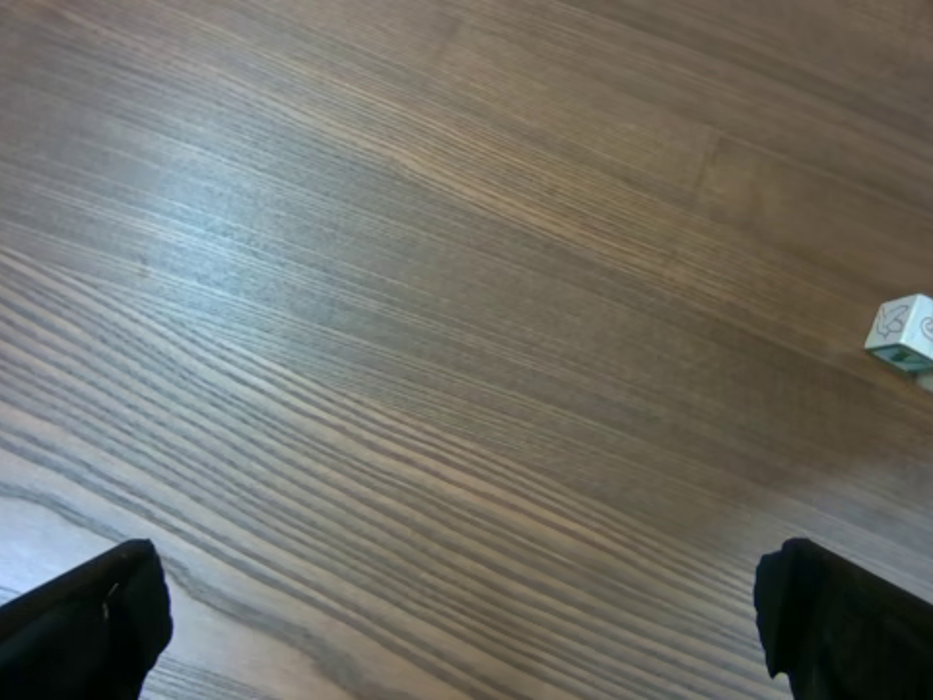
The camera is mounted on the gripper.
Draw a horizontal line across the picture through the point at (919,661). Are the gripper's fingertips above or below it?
above
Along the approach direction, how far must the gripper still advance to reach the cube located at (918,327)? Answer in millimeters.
~230 millimeters
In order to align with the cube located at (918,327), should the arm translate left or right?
right
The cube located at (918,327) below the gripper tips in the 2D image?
no
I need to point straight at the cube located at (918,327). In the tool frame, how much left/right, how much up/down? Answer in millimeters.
234 millimeters right; 61 millimeters down
